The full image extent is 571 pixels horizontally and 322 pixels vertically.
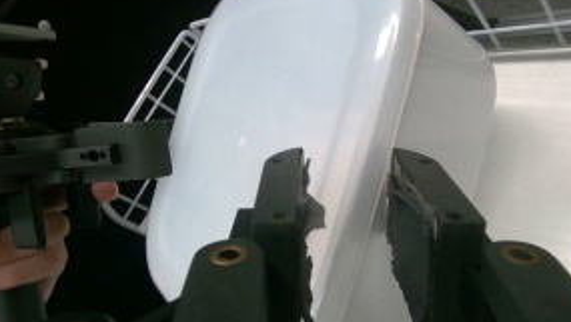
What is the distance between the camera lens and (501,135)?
1.232 feet

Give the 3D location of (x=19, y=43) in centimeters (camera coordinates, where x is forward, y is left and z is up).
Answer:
(22.8, 13.5, 6.0)

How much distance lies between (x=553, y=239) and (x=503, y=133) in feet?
0.36

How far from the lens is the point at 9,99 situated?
0.719 ft

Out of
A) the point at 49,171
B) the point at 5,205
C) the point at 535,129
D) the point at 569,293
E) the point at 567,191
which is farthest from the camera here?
the point at 535,129

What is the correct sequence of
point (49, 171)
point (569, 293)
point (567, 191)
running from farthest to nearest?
point (567, 191) → point (49, 171) → point (569, 293)

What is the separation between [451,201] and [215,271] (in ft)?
0.15

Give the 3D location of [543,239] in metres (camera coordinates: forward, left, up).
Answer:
(0.307, -0.190, -0.057)

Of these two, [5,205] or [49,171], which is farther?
[5,205]

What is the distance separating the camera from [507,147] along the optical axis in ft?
1.20

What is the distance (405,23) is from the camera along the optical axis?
155mm

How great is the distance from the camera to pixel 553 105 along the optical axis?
0.35m

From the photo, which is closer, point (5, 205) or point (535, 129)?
point (5, 205)

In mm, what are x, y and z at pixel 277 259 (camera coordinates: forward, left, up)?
(80, 1, -18)

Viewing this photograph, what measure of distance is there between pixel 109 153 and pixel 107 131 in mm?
10

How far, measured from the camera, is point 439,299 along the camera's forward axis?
0.08m

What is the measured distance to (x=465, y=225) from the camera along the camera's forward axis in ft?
0.24

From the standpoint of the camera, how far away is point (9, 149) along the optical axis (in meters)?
0.18

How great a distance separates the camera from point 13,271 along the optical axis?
0.706 ft

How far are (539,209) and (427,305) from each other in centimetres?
29.3

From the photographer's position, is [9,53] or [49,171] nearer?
[49,171]

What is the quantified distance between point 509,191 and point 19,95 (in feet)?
1.12
